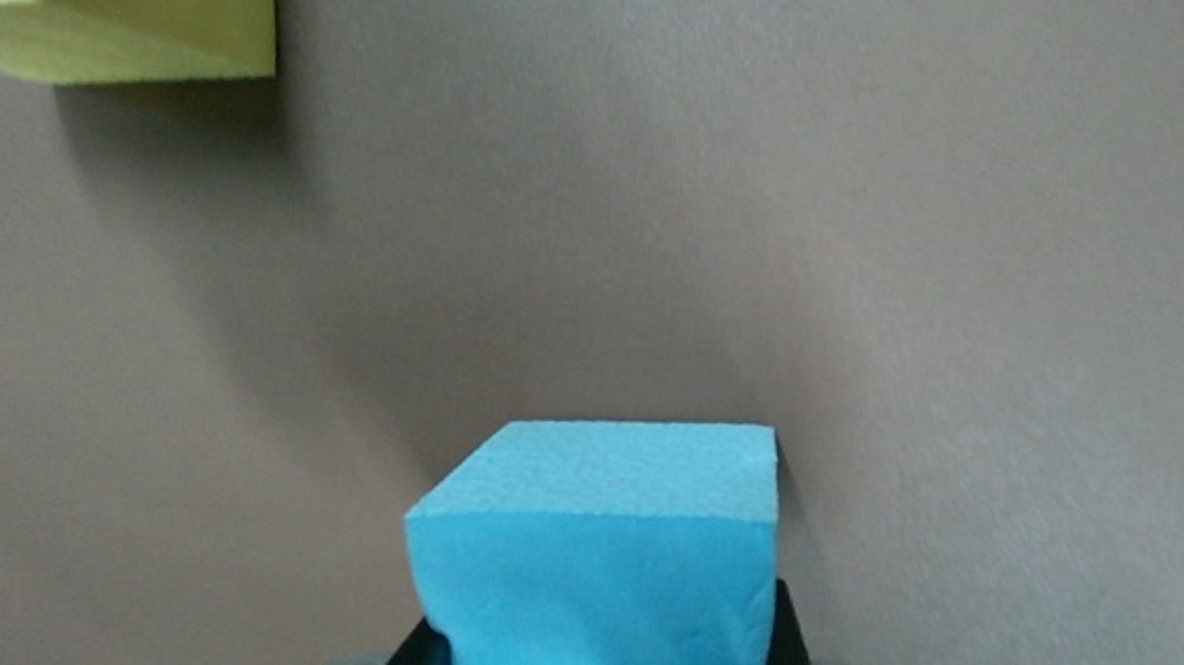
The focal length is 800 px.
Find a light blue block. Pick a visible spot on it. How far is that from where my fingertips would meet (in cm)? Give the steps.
Where the fingertips would meet: at (617, 644), depth ≈ 16.4 cm
Light blue block: at (594, 558), depth ≈ 12.2 cm
Ahead = object depth - fingertip depth = 12.2 - 16.4 = -4.2 cm
Right of the fingertips ≈ -0.1 cm
Down from the fingertips ≈ -2.9 cm
Straight-line distance = √(ahead² + right² + down²) = √((-4.2)² + (-0.1)² + (-2.9)²) = 5.1 cm
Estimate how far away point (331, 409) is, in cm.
19.2
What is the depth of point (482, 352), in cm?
18.4
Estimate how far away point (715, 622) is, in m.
0.122
